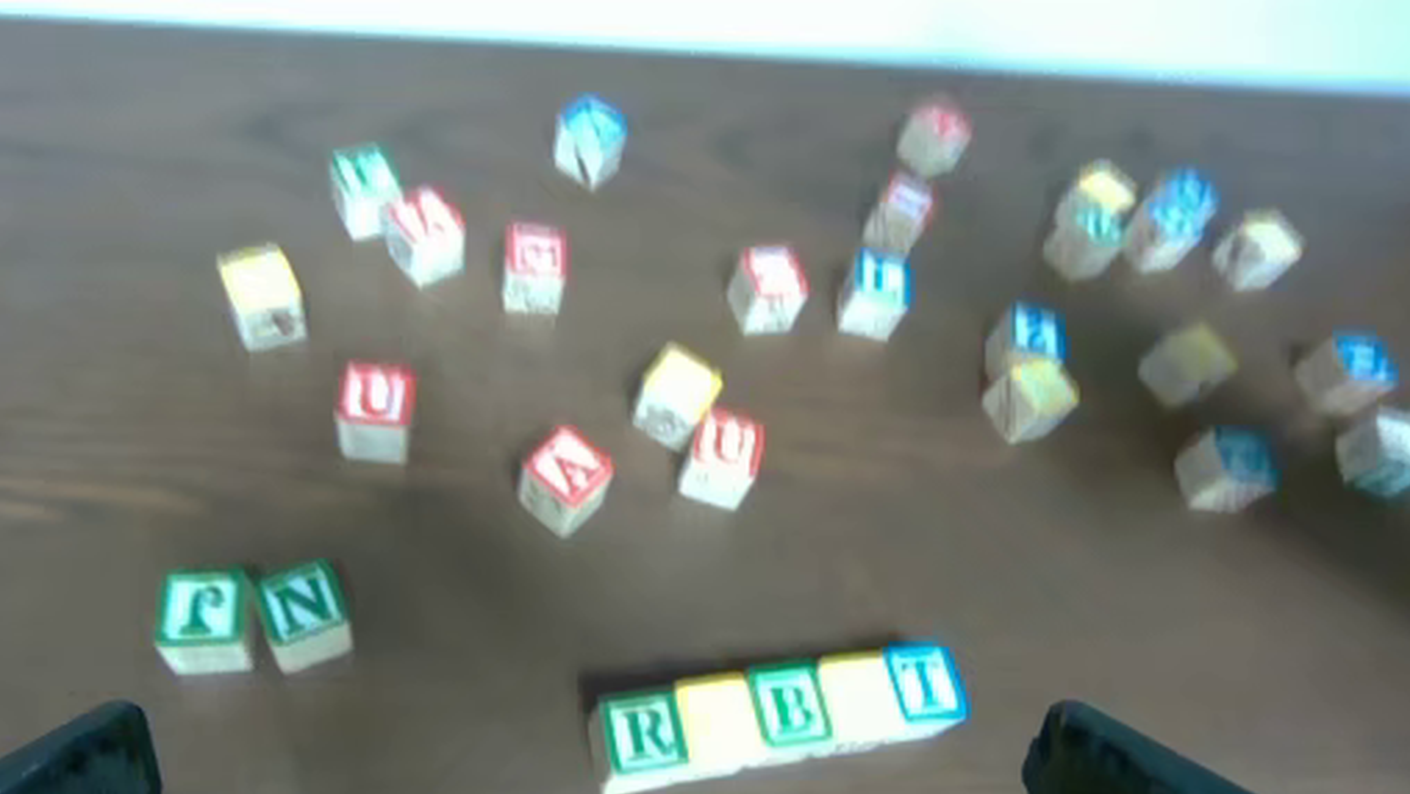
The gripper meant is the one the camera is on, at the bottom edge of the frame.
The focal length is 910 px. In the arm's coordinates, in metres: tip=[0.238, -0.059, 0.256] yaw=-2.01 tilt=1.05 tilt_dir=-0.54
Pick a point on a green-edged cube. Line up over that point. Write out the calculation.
Green-edged cube: pixel (636, 737)
Going straight down, the gripper lands: below the image
Error right in the image ≈ 0.065 m
Error up in the image ≈ 0.069 m
Image right, in the arm's axes = (cos(yaw), sin(yaw)) = (cos(-2.01), sin(-2.01)) = (-0.425, -0.905)
Image up, in the arm's axes = (-sin(yaw), cos(yaw)) = (0.905, -0.425)
Move = error right * image right + error up * image up = 0.065 * (-0.425, -0.905) + 0.069 * (0.905, -0.425) = (0.035, -0.088) m
New position = tip + move = (0.238, -0.059) + (0.035, -0.088) = (0.273, -0.147) m
Distance to move = sqrt(0.035^2 + (-0.088)^2) = 0.095 m
Lined up to begin with (within 0.02 m)? 0.095 >= 0.02, so no
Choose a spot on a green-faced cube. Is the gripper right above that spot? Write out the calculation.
Green-faced cube: pixel (204, 645)
Going straight down, the gripper lands: below the image
Error right in the image ≈ -0.097 m
Error up in the image ≈ 0.094 m
Image right, in the arm's axes = (cos(yaw), sin(yaw)) = (cos(-2.01), sin(-2.01)) = (-0.425, -0.905)
Image up, in the arm's axes = (-sin(yaw), cos(yaw)) = (0.905, -0.425)
Move = error right * image right + error up * image up = -0.097 * (-0.425, -0.905) + 0.094 * (0.905, -0.425) = (0.126, 0.048) m
New position = tip + move = (0.238, -0.059) + (0.126, 0.048) = (0.364, -0.011) m
Distance to move = sqrt(0.126^2 + 0.048^2) = 0.135 m
Lined up (within 0.02 m)? 0.135 >= 0.02, so no
